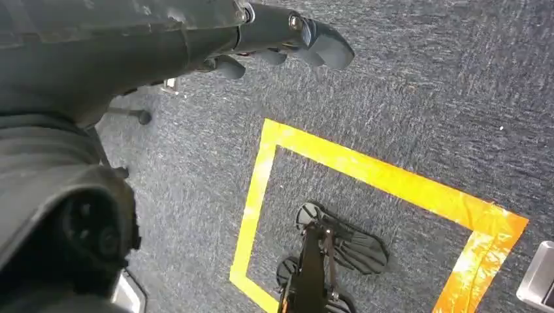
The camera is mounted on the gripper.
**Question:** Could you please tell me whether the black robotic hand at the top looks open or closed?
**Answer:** It looks mostly open.

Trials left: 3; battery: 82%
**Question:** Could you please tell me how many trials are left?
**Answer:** There are 3 trials left.

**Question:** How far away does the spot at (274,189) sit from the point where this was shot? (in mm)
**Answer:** Around 790mm.

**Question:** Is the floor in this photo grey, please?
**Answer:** Yes, the floor is grey.

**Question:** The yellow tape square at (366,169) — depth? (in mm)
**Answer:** 619mm, roughly.

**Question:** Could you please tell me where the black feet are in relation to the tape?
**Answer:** The black feet are on the floor inside the yellow tape outline.

